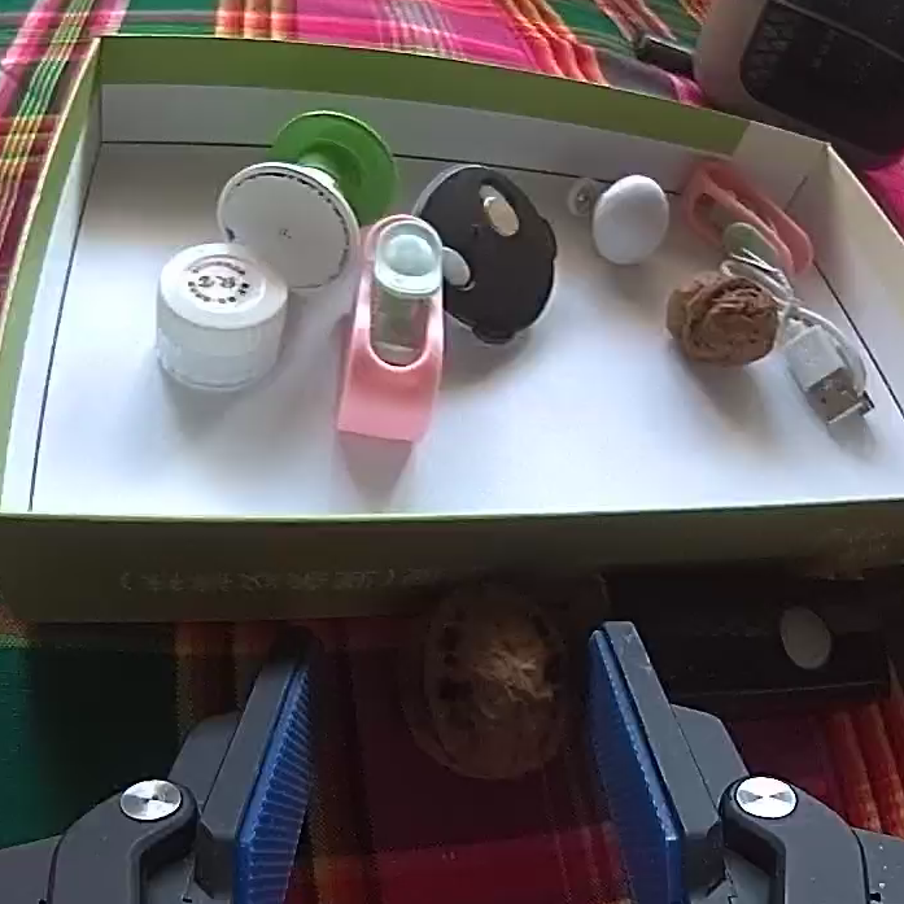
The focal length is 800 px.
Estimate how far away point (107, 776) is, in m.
0.112
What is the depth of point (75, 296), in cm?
16.2
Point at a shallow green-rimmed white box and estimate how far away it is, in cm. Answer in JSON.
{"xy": [493, 554], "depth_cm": 12.3}
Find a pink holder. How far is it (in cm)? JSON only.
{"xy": [392, 352], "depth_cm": 15.2}
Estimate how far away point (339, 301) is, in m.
0.182
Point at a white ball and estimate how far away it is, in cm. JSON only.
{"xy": [632, 215], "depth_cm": 20.6}
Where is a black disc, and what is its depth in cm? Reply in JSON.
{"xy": [489, 248], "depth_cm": 18.3}
